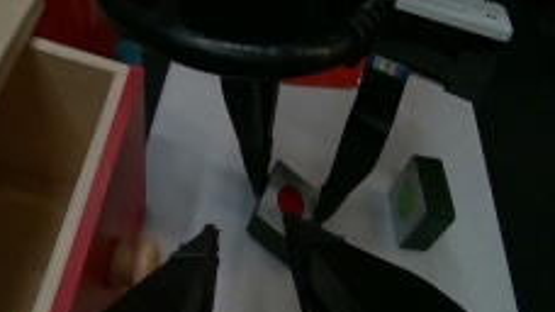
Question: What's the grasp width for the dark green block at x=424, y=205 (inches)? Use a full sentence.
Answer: To fit around the dark green block at x=424, y=205, the fingers should spread 1.5 inches.

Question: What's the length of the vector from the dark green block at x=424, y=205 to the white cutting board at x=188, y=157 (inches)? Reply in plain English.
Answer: Straight-line distance, the dark green block at x=424, y=205 to the white cutting board at x=188, y=157: 6.3 inches.

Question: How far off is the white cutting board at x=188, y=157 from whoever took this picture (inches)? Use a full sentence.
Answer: The estimated depth of the white cutting board at x=188, y=157 from the camera is 10.6 inches.

